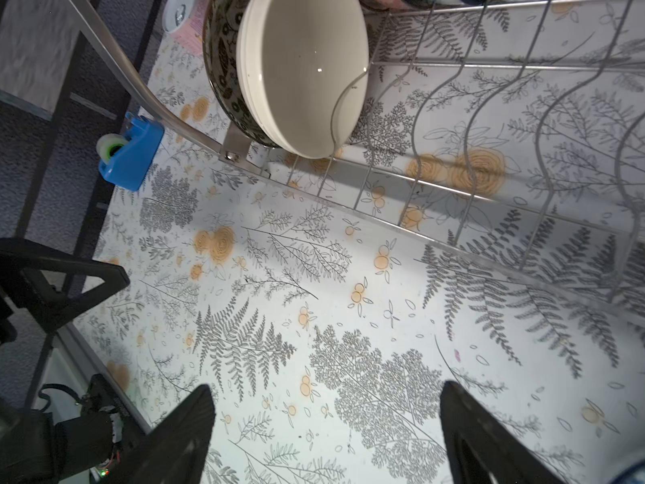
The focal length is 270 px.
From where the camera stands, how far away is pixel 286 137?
19.5 centimetres

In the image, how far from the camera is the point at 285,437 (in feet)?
0.842

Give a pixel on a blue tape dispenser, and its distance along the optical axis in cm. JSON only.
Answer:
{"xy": [130, 155], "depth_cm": 45.5}

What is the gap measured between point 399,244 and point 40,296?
269mm

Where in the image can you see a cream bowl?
(310, 76)

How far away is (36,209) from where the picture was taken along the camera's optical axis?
495 mm

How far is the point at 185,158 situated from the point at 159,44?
0.348 meters

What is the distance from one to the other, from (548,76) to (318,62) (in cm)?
17.0

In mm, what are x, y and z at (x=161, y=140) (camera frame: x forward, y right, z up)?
(475, -281, 165)

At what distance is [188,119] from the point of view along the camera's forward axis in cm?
44.4

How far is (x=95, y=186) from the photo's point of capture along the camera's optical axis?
0.559 metres

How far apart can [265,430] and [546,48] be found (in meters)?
0.389

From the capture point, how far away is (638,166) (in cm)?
16.5

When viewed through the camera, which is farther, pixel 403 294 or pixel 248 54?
pixel 403 294

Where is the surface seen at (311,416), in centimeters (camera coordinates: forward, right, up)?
(24.7, -0.9, -14.9)

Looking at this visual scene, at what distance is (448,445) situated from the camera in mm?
92

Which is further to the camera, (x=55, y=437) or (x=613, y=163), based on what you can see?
(x=55, y=437)

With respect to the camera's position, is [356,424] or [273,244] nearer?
[356,424]

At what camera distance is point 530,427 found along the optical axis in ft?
0.557
